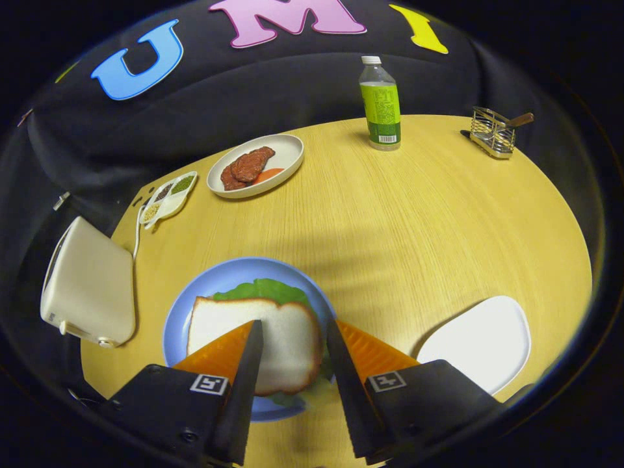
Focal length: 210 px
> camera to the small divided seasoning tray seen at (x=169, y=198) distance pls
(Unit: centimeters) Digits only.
41.0
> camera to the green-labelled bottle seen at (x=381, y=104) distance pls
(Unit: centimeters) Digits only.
27.2
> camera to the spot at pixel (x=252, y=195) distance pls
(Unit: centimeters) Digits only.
34.8
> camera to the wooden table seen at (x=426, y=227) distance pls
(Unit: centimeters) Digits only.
23.2
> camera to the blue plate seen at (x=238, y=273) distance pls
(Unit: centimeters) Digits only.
22.4
